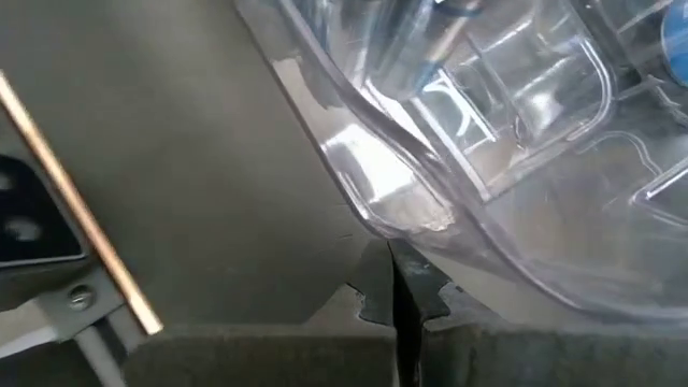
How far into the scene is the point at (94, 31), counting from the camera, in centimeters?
It's 15.3 cm away.
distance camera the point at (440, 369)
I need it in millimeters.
57 mm or so.
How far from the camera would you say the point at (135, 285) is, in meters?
It's 0.141 m away.
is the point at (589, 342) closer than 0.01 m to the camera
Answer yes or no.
no
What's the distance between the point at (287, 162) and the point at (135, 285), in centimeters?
Best guess: 8.1 cm.
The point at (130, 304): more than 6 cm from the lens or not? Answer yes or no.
yes
